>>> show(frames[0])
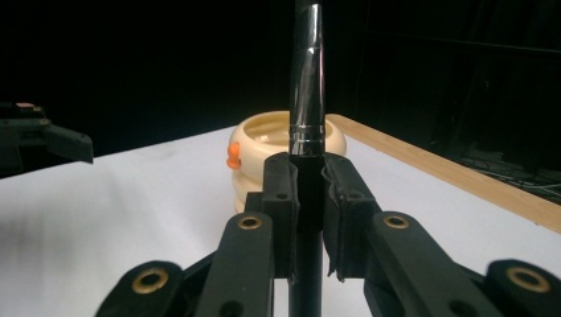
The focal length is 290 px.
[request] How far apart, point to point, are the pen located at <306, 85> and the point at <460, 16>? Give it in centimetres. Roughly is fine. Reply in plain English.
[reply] distance from the pen located at <306, 85> to the point at <460, 16> is roughly 145 cm
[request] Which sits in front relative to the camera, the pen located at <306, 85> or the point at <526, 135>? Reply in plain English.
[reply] Measured from the camera, the closer of the pen located at <306, 85> and the point at <526, 135> is the pen located at <306, 85>.
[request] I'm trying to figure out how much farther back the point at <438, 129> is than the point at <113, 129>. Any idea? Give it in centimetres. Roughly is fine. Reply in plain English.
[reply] Compared with the point at <113, 129>, the point at <438, 129> is farther from the lens by 62 cm.
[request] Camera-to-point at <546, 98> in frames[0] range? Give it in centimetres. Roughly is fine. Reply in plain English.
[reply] The point at <546, 98> in frames[0] appears at a camera distance of 144 cm.
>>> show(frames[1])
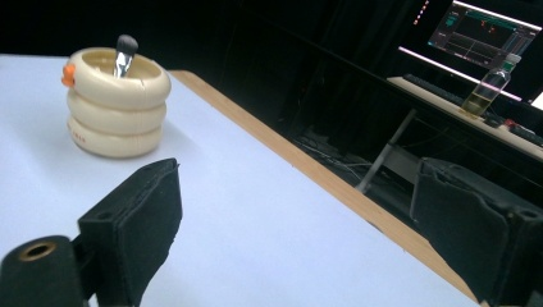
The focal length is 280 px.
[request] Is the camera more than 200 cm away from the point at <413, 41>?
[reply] no
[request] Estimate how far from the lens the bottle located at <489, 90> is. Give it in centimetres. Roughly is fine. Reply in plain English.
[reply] The bottle located at <489, 90> sits 102 cm from the camera.
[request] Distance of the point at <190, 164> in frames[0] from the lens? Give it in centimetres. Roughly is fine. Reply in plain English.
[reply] The camera sees the point at <190, 164> in frames[0] at a depth of 39 cm.
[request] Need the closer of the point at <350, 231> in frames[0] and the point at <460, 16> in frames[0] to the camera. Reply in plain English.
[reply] From the camera's viewpoint, the closer of the point at <350, 231> in frames[0] and the point at <460, 16> in frames[0] is the point at <350, 231> in frames[0].
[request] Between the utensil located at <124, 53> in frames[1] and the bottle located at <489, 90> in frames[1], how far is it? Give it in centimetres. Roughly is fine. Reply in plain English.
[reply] The segment joining the bottle located at <489, 90> in frames[1] and the utensil located at <124, 53> in frames[1] has a length of 121 cm.
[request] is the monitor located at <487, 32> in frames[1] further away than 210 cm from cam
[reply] no
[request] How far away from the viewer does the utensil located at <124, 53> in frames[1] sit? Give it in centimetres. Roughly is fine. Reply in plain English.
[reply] From the lens, the utensil located at <124, 53> in frames[1] is about 33 cm away.
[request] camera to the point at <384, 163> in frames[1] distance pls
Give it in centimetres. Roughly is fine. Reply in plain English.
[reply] The distance from the camera to the point at <384, 163> in frames[1] is 170 cm.
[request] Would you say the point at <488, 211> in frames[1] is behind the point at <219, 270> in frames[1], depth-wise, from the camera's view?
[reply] no
